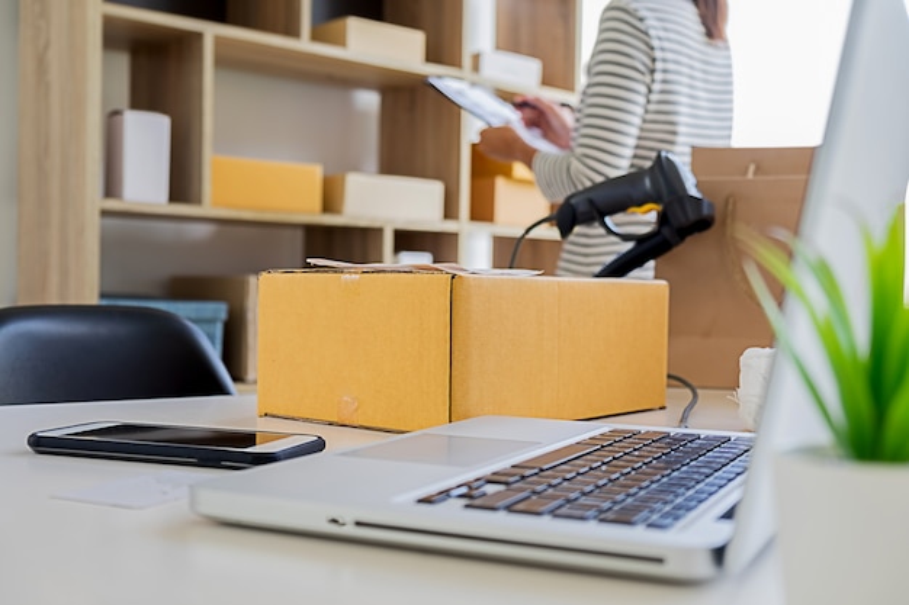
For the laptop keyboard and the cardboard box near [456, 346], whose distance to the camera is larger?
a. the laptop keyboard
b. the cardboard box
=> b. the cardboard box
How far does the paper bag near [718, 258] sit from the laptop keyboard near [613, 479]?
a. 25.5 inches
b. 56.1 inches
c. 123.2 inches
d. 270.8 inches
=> a. 25.5 inches
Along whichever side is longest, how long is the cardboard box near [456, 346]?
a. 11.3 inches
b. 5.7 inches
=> a. 11.3 inches
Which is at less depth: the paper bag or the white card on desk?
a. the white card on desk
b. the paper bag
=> a. the white card on desk
